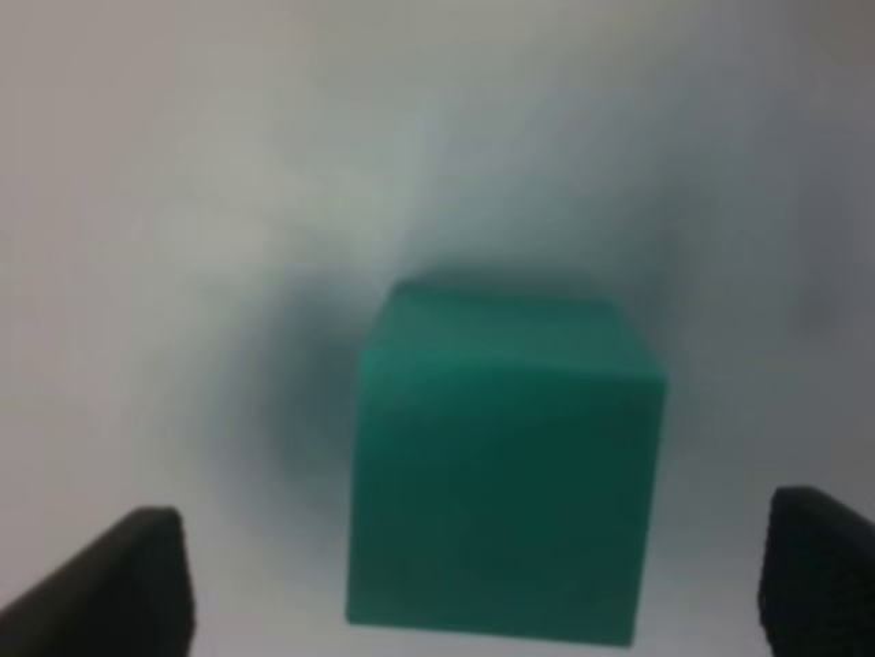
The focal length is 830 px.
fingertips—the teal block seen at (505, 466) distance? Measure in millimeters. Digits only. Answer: 19
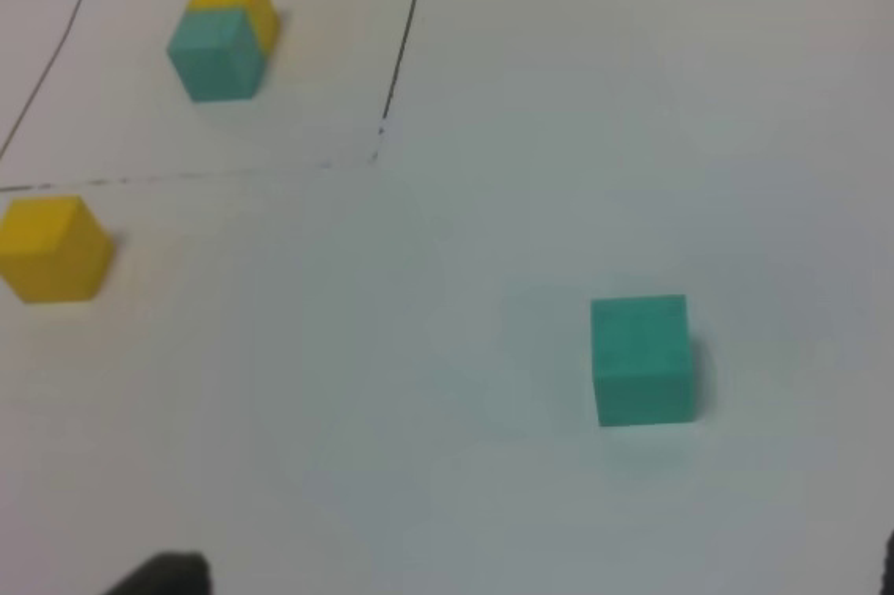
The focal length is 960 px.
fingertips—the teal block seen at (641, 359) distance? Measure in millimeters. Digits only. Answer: 278
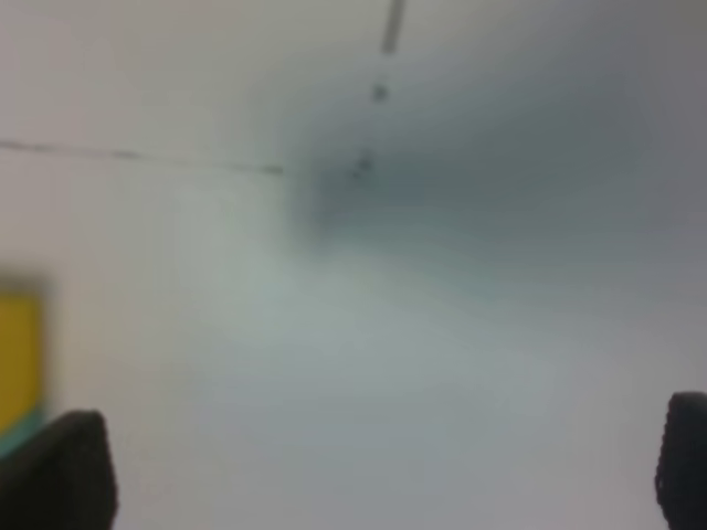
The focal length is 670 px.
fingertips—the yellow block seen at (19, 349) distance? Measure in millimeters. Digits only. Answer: 154
